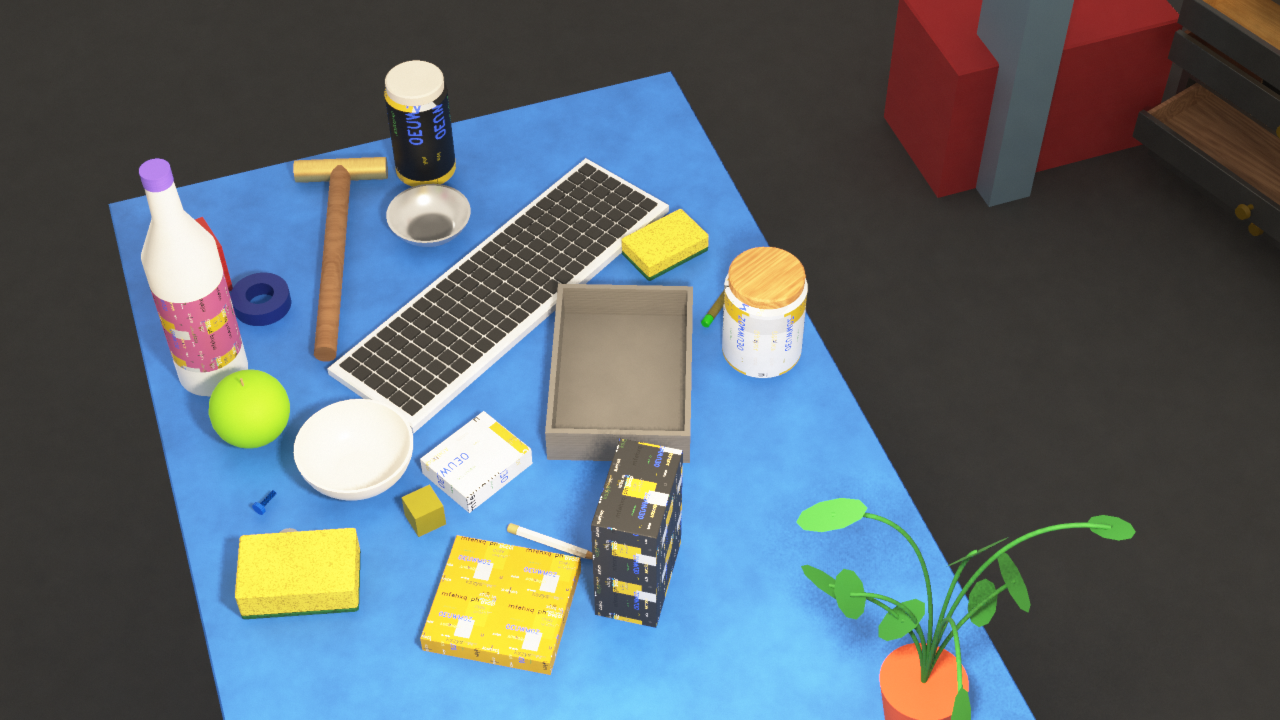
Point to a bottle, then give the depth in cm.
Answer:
(188,288), 177.8 cm

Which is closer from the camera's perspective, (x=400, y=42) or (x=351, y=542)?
(x=351, y=542)

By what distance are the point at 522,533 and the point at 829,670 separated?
338mm

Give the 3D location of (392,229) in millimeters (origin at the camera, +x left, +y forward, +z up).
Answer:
(287, 2030, 151)

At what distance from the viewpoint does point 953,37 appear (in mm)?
3071

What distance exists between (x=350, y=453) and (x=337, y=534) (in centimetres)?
13.4

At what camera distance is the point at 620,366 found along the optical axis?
75.81 inches

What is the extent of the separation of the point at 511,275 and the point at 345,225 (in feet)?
0.700

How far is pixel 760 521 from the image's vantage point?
1.793m

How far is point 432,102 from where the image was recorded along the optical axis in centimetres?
202.2

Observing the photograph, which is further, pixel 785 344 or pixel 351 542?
pixel 785 344

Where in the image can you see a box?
(637, 532)

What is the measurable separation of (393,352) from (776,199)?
144.3cm

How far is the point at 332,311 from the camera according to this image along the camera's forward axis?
195.3 cm

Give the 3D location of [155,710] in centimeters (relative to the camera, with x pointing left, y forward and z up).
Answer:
(70.5, 254.9, -51.0)

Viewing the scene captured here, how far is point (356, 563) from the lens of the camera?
5.669 feet

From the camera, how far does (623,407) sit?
188.8 centimetres

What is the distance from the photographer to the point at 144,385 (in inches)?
116.22

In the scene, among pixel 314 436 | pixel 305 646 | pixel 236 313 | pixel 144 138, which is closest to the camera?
pixel 305 646
